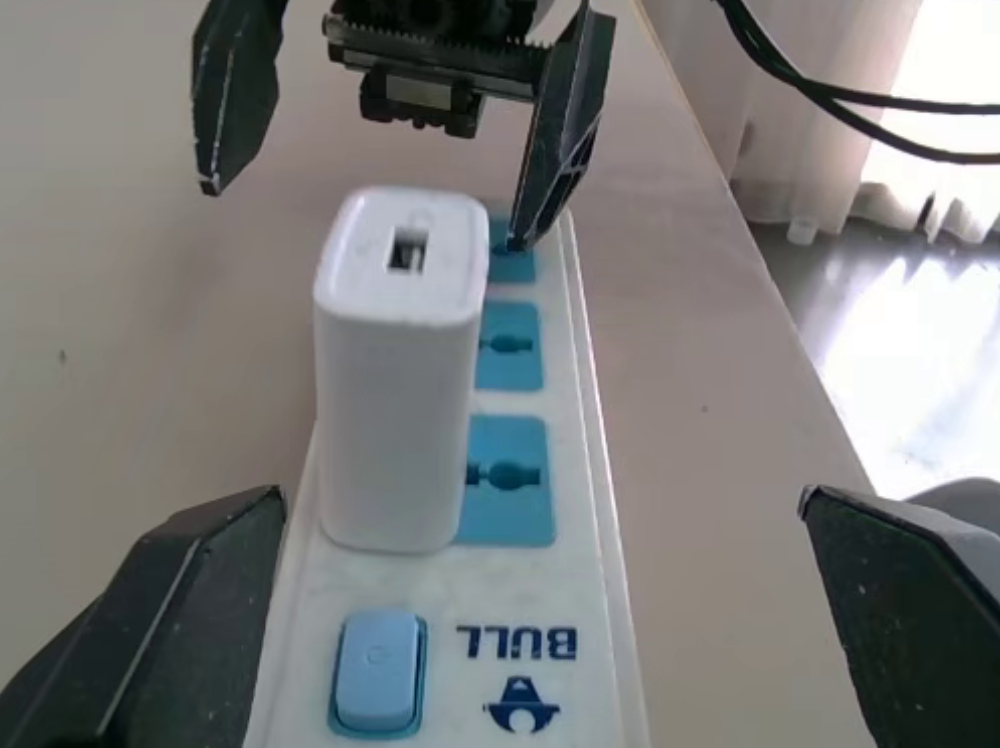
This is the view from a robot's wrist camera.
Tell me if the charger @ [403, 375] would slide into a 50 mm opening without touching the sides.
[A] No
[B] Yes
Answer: B
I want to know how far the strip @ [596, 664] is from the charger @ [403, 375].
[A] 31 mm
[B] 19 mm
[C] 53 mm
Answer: C
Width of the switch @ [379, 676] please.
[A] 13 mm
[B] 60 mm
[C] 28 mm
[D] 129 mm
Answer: A
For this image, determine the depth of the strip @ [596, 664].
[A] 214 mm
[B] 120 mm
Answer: B
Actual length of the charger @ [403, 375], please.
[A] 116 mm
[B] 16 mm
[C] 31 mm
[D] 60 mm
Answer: D
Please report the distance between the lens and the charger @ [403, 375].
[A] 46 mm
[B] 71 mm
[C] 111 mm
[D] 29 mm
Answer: C
